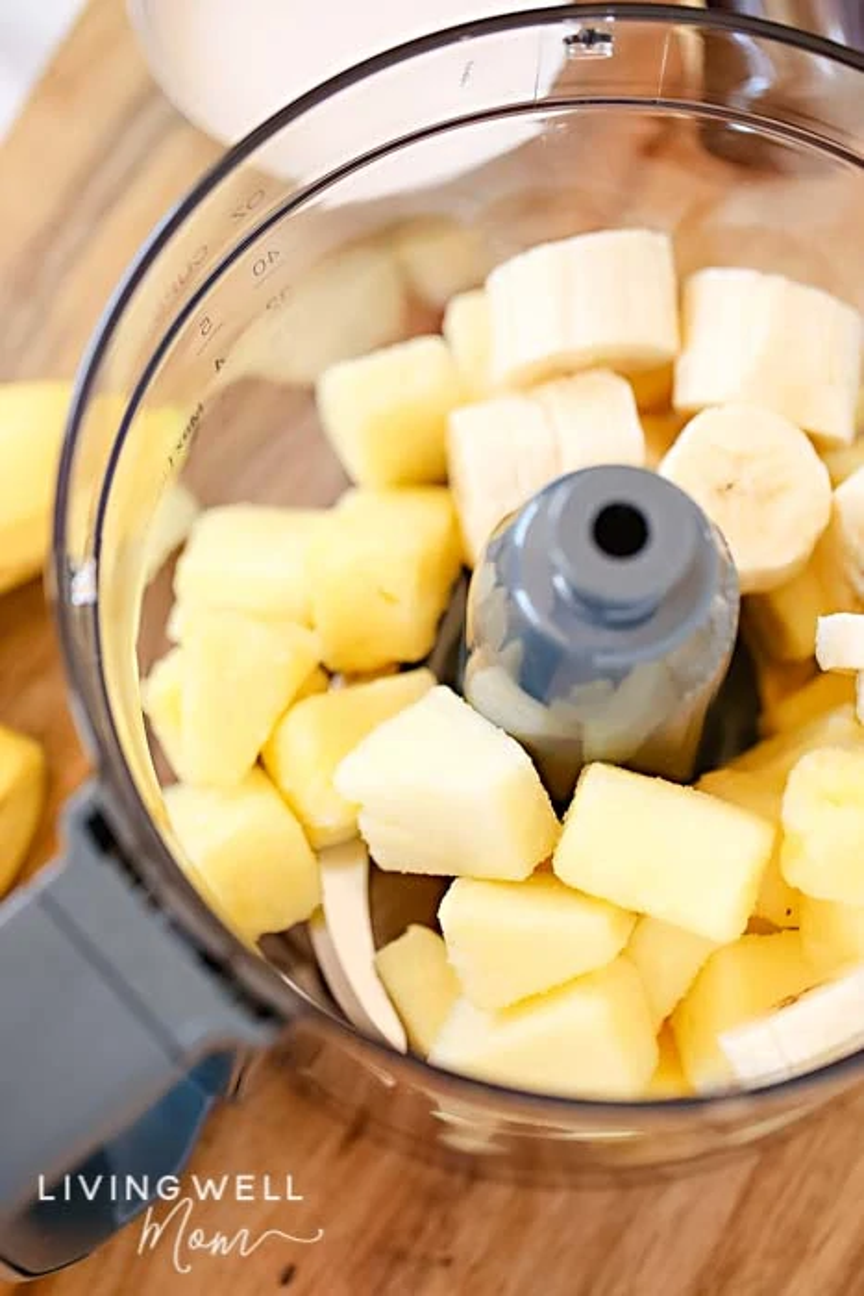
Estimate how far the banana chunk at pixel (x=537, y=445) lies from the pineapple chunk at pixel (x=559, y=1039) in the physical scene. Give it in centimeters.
10.4 cm
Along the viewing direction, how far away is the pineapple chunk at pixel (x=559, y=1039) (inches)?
14.2 in, roughly.
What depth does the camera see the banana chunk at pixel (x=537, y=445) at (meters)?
Around 0.406 m.
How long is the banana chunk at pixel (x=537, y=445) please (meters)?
0.034 m.
